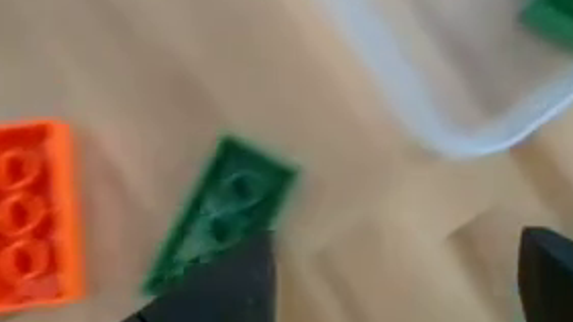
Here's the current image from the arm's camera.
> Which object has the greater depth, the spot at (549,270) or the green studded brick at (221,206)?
the green studded brick at (221,206)
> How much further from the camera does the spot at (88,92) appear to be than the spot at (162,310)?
0.186m
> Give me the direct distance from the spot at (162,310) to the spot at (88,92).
0.201m
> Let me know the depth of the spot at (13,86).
0.264m
